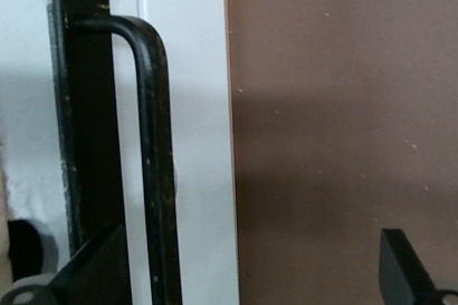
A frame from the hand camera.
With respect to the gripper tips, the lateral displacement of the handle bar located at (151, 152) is 37 mm to the left.
